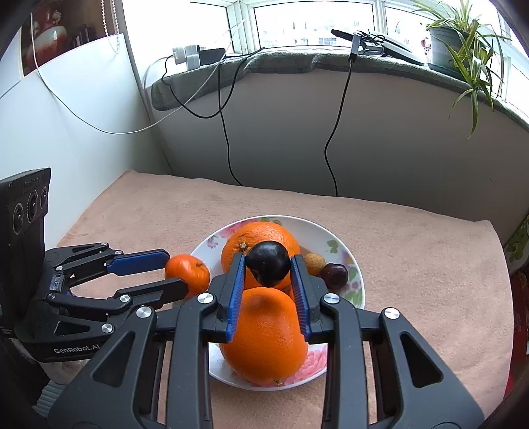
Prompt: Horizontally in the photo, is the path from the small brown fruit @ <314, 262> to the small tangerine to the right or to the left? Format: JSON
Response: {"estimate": "left"}

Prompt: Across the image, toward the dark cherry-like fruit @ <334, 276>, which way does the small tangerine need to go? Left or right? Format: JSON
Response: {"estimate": "right"}

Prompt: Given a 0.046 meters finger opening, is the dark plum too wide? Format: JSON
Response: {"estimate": false}

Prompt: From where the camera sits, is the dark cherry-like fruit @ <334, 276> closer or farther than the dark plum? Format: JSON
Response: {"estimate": "farther"}

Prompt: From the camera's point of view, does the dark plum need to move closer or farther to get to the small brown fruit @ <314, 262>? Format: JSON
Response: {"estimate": "farther"}

